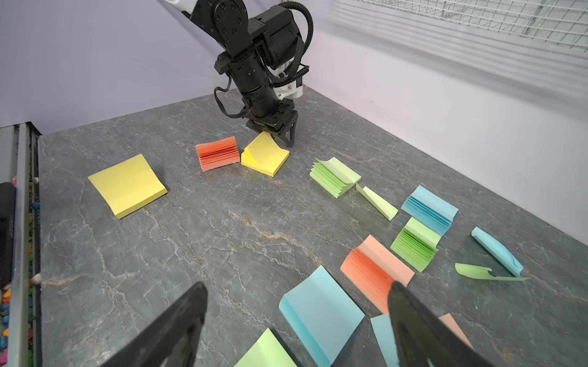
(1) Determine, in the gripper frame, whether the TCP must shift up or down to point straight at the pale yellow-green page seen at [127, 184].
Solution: Down
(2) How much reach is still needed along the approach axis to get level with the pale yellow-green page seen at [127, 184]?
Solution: 23.7 cm
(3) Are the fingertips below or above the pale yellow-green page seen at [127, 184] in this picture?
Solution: Below
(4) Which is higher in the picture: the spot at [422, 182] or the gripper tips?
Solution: The spot at [422, 182]
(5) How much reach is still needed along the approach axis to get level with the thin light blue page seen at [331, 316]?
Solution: 8.9 cm
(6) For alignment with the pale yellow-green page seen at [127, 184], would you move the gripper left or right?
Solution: Left
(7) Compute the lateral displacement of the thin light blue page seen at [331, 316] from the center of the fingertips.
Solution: Right: 4.2 cm
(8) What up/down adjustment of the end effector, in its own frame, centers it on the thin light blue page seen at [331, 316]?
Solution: Down: 16.0 cm
